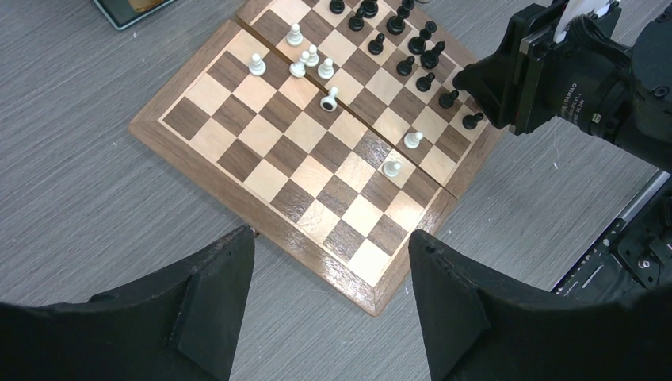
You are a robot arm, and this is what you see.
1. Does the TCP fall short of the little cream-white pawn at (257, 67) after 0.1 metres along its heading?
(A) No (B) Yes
(B)
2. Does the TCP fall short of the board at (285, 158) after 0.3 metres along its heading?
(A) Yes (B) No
(B)
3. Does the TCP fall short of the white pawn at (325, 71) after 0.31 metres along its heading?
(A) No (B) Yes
(A)
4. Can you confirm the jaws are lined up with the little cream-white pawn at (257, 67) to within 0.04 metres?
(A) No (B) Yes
(A)
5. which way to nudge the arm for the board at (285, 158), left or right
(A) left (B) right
(A)
